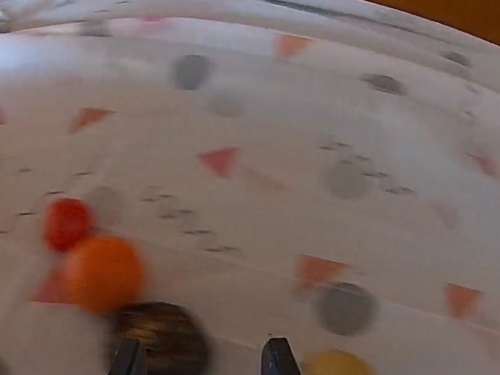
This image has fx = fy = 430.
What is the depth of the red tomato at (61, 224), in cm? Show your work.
Real size ≈ 3.0 cm
Opposite edges: (43, 238), (87, 206)
Apparent size = √((87 − 43)² + (238 − 206)²) = 54 px
Distance = focal length × real size / apparent size = 430 × 3.0 / 54 = 23.9 cm
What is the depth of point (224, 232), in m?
0.239
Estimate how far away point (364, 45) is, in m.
0.308
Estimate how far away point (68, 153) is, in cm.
27.8
